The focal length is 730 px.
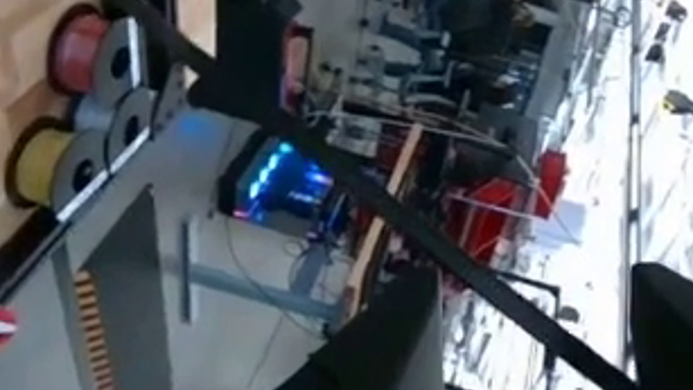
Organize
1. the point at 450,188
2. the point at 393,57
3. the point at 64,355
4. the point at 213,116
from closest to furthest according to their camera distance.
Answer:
the point at 64,355, the point at 213,116, the point at 450,188, the point at 393,57

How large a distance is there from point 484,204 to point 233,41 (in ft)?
7.256

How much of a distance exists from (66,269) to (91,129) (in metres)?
2.041

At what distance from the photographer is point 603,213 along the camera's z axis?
478.5cm

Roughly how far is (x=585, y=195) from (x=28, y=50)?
4706 millimetres

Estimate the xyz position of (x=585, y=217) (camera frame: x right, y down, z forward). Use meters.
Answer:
(1.623, 0.154, 4.814)

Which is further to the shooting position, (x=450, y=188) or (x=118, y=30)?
(x=450, y=188)

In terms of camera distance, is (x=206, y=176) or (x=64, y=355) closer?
(x=64, y=355)

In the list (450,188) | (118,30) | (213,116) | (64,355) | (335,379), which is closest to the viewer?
(335,379)

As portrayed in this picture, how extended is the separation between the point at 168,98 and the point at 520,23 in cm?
474.3

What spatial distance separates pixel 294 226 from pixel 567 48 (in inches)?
96.58

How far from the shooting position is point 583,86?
16.183ft

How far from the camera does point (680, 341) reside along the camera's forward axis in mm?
81

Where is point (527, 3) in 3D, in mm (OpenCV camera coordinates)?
(1277, -1361, 5054)

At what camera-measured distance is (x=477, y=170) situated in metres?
4.359

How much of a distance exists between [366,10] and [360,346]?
534.4 centimetres

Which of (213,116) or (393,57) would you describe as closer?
(213,116)

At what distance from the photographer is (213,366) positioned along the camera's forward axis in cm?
437.6

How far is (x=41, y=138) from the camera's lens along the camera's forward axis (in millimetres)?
535

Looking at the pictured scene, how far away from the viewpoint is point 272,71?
2596 millimetres

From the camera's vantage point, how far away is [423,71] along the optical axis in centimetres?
508.0

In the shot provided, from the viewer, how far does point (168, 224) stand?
321.0cm

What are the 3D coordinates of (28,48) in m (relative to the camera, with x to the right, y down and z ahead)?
(-0.199, -0.094, 0.507)
